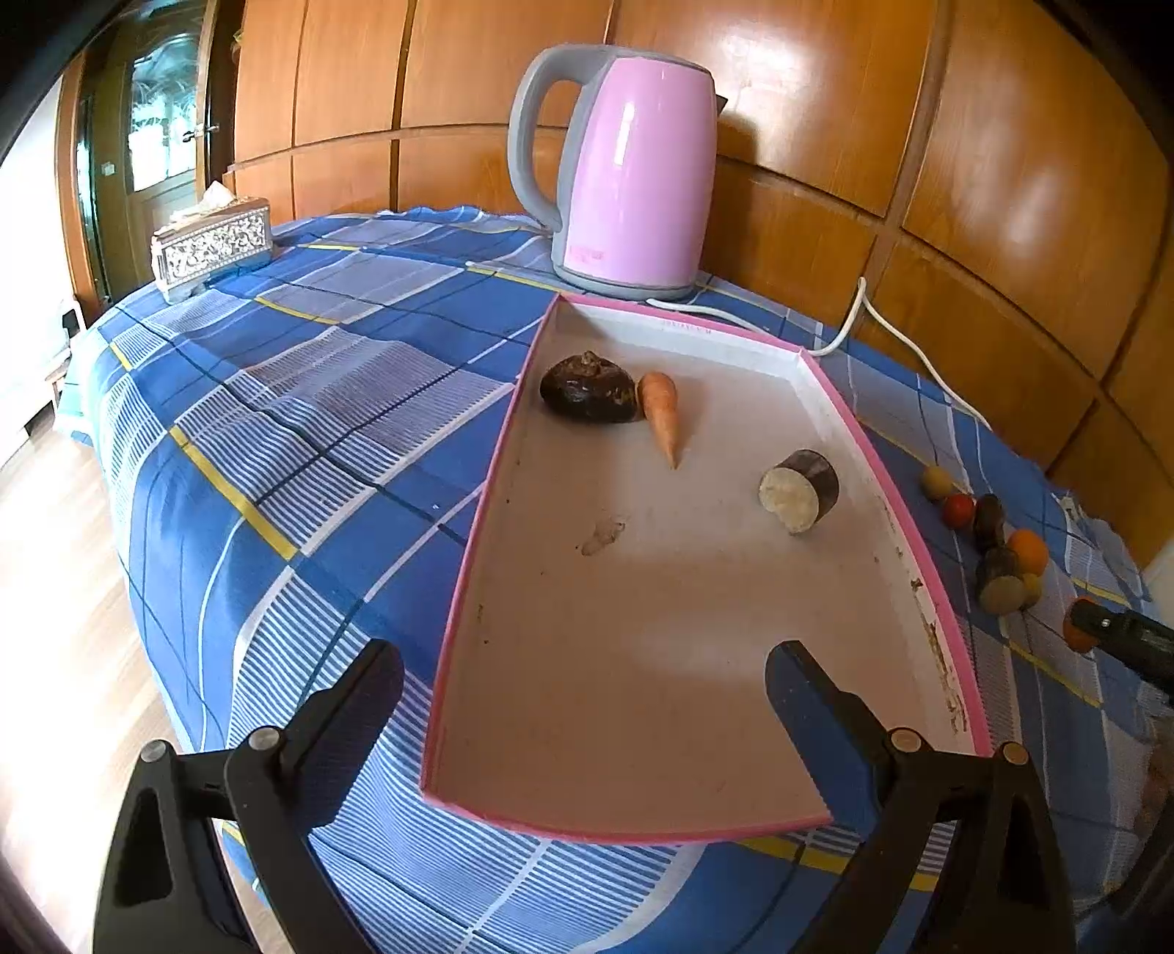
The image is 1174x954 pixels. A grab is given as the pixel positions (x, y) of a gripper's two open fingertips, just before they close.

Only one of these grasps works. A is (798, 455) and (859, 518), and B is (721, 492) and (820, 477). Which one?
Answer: B

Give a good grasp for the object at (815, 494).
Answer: [[765, 469], [834, 537]]

